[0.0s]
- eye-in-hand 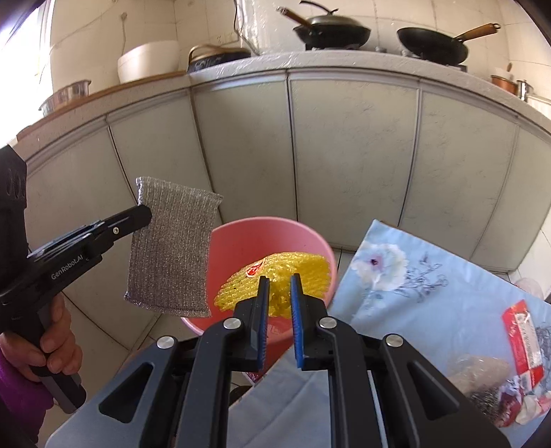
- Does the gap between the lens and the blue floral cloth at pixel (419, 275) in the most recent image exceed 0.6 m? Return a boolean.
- False
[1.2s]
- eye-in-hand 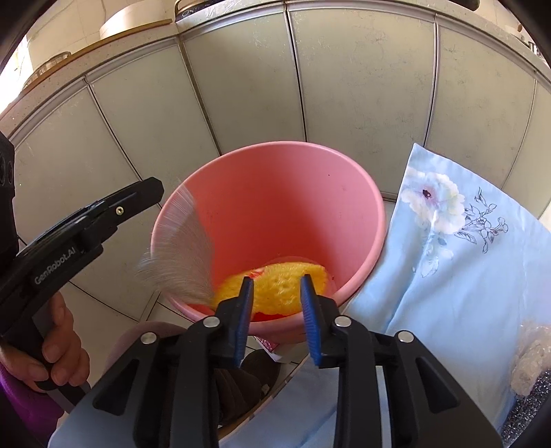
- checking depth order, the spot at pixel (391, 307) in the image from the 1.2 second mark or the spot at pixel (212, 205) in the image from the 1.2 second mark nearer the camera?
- The spot at pixel (391, 307) in the image from the 1.2 second mark.
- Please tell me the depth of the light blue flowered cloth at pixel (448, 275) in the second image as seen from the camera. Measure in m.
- 0.123 m.
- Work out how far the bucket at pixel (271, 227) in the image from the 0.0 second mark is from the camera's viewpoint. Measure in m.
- 0.371 m.
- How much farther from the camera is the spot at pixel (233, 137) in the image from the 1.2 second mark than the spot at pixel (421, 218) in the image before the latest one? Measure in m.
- 0.106 m.
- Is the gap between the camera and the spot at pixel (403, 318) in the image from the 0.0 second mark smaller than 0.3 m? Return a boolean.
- True
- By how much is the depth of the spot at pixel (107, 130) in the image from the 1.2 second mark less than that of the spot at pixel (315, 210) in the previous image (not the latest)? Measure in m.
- 0.452 m.
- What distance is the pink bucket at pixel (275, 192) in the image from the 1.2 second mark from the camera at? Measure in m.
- 0.303 m.
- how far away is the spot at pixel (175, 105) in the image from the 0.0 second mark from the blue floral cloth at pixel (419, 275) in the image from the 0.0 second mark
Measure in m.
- 0.832 m.
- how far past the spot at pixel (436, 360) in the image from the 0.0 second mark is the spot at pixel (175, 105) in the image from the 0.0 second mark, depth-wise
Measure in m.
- 0.478 m.
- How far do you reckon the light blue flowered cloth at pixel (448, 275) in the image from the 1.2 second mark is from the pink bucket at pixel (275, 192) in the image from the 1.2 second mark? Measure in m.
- 0.242 m.
